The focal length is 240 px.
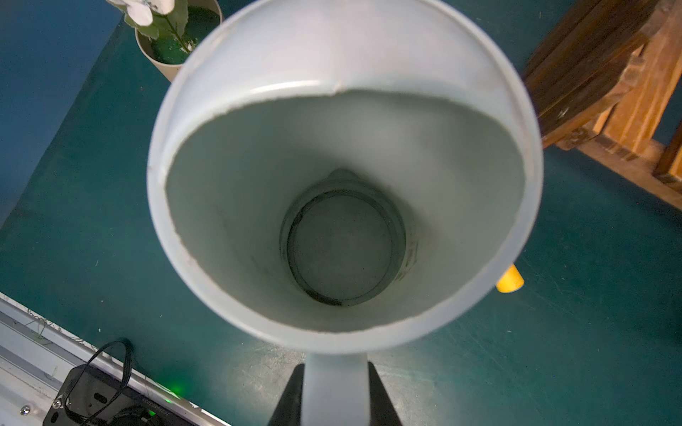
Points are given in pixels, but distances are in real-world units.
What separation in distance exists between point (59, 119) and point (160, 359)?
303 mm

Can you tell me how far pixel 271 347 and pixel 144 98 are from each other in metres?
0.322

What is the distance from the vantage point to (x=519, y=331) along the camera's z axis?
260 millimetres

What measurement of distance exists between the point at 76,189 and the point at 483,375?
510 mm

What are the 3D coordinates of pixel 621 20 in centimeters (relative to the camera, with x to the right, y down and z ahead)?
(16.7, -11.2, 14.1)

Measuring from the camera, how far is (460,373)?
257 mm

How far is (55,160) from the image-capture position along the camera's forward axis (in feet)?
0.952

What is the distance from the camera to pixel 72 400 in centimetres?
25.3

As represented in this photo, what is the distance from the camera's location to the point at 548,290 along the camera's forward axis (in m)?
0.263

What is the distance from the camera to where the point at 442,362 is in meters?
0.258

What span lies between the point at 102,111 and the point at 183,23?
0.641ft

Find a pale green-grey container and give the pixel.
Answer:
(343, 207)

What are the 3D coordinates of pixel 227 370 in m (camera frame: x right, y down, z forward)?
(-0.121, 0.153, 0.263)

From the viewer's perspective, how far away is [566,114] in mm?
136

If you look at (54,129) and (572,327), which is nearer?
(572,327)

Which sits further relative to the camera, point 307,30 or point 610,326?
point 610,326

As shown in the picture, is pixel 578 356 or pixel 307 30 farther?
pixel 578 356

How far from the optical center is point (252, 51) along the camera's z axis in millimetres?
51
